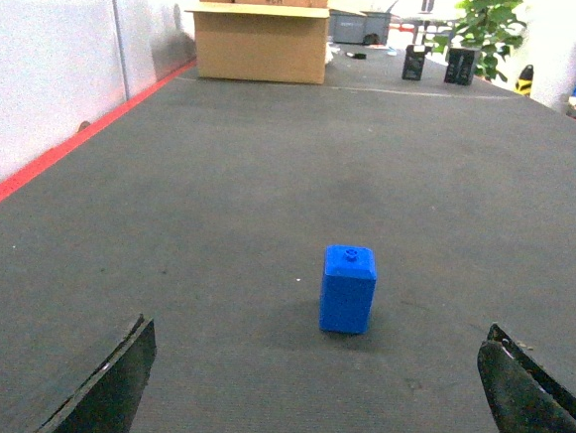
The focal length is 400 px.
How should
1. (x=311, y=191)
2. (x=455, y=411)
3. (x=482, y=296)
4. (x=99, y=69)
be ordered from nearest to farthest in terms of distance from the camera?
(x=455, y=411)
(x=482, y=296)
(x=311, y=191)
(x=99, y=69)

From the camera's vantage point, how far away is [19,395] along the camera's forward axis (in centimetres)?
27.9

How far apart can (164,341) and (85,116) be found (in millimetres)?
748

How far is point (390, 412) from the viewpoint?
0.304 metres

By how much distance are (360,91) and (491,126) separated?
0.466m

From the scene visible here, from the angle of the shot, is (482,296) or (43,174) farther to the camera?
(43,174)

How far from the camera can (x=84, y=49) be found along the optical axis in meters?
0.908

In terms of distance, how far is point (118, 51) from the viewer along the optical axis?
107.3cm

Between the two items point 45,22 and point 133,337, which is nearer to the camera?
point 133,337

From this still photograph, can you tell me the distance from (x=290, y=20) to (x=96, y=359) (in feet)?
4.672

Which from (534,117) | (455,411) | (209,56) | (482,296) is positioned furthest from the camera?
(209,56)

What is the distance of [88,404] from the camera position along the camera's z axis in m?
0.072

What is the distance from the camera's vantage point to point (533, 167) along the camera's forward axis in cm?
80.8

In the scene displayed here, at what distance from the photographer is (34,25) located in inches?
28.72

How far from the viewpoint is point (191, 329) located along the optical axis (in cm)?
37.3

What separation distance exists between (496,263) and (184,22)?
1.636 meters

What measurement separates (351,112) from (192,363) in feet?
3.010

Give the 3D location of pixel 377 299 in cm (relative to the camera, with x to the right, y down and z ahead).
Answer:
(9.4, 8.7, 41.7)

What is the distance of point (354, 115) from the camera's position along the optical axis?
1.084 meters

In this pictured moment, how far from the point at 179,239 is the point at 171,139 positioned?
0.414 metres

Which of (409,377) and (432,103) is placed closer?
(409,377)

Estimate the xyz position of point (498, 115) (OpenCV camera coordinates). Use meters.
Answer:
(0.614, -0.294, 1.171)

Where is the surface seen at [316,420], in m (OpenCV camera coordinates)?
(0.022, 0.154, 0.296)
